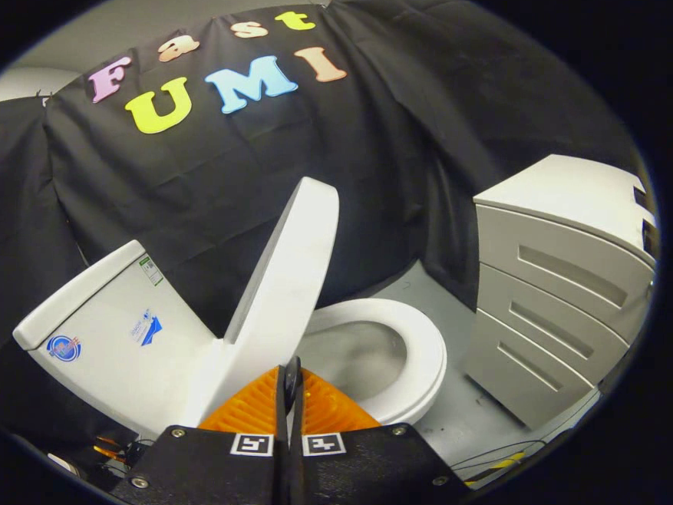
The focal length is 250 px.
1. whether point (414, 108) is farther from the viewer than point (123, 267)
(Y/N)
Y.
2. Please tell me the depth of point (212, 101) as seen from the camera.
Around 82.0 cm.
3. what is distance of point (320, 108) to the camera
Around 99.0 cm.
